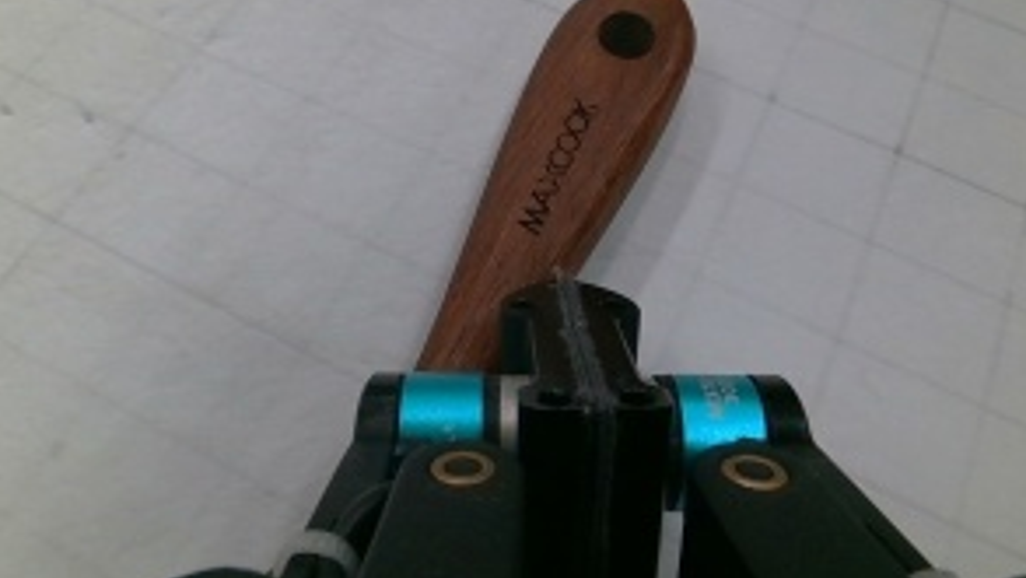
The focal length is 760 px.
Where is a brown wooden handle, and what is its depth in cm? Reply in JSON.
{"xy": [614, 64], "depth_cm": 10.6}
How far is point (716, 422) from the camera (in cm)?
7.8
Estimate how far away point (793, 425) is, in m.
0.08
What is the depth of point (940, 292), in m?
0.12
